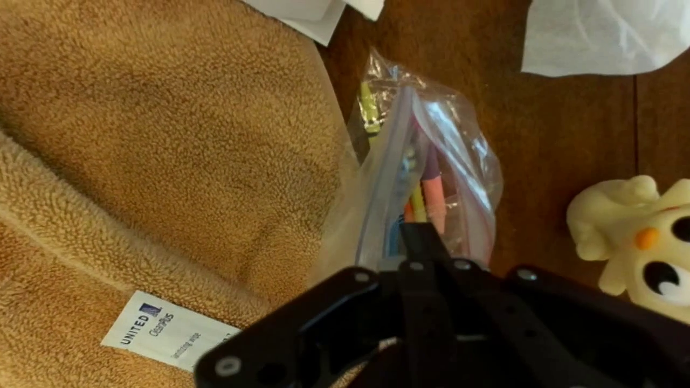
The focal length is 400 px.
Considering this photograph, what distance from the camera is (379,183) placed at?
186 mm

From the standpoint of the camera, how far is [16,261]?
0.20 m

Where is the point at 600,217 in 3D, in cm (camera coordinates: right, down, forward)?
(14.1, 1.1, 22.0)

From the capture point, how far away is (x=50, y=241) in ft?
0.60

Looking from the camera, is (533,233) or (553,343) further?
(533,233)

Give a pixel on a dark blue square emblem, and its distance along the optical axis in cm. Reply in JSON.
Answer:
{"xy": [150, 310], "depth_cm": 20.3}

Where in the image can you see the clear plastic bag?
(384, 177)

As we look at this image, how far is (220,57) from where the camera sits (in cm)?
18.5

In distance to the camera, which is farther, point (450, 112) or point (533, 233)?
point (533, 233)

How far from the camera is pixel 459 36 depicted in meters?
0.20

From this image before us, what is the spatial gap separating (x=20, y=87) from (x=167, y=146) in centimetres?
6.6

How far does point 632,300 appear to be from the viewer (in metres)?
0.19

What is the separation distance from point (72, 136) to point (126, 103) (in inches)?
1.22

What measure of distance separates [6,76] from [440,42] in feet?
0.67

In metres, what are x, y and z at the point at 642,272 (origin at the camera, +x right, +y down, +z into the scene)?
(0.134, 0.034, 0.180)

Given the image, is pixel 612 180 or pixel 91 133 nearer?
pixel 91 133

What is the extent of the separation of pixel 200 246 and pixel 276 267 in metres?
0.04

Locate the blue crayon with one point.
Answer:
[395,235]

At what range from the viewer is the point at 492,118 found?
22.1cm

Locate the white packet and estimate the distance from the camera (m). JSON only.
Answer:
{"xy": [167, 333], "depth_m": 0.215}

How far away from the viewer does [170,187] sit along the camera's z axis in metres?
0.20
